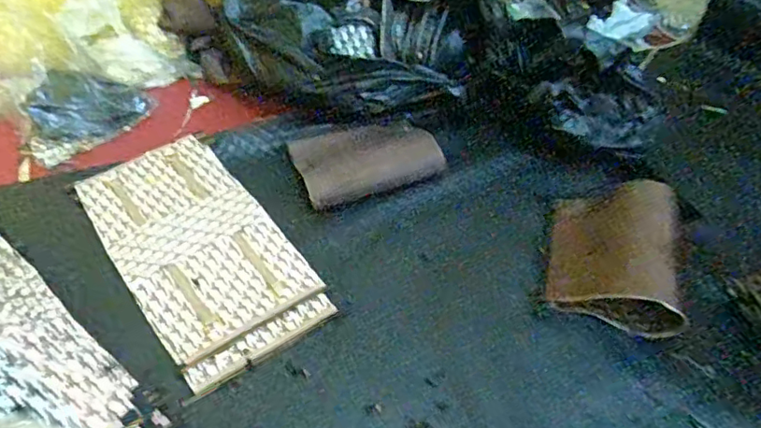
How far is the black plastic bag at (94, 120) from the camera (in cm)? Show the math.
Edges: (27, 148), (145, 91)
Actual span ≈ 24.1 cm
Span in pixels = √((145 − 27)² + (148 − 91)²) = 131 px
Focal length ≈ 560 px
Distance = focal length × actual span ÷ span in pixels = 560 × 24.1 ÷ 131 = 103.0 cm
